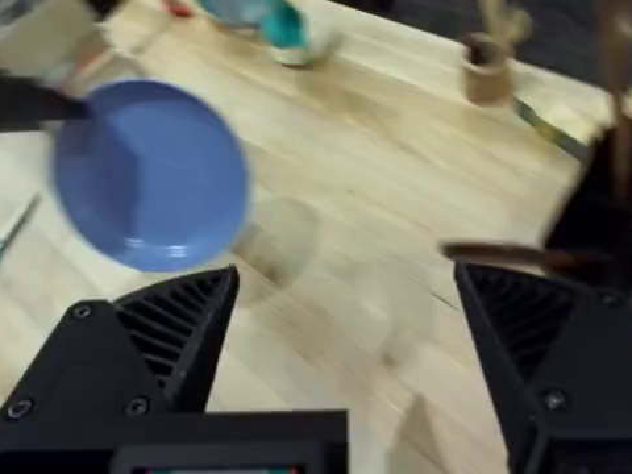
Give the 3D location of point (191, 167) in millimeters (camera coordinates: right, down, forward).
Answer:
(-116, -65, 456)

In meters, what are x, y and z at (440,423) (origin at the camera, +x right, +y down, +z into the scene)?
(0.118, 0.177, 0.453)

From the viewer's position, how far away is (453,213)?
54.0 centimetres

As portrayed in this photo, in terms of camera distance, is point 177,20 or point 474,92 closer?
point 474,92

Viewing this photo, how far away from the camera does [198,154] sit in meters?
0.450

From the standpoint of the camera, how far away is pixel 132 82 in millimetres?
415

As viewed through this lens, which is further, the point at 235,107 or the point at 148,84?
the point at 235,107

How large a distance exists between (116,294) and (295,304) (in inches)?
9.88

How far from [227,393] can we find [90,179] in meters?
0.262

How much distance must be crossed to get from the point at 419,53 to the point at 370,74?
0.073 m

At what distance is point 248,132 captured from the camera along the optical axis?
2.271ft

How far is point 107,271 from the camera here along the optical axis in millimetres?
660

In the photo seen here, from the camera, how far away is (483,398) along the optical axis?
45.0cm

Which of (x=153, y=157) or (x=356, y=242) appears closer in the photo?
(x=153, y=157)

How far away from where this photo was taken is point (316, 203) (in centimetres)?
60.3

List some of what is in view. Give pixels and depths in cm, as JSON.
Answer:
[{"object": "plate", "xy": [150, 171], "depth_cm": 46.0}]

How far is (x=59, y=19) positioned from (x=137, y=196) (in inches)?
20.82

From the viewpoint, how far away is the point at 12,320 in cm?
67.8
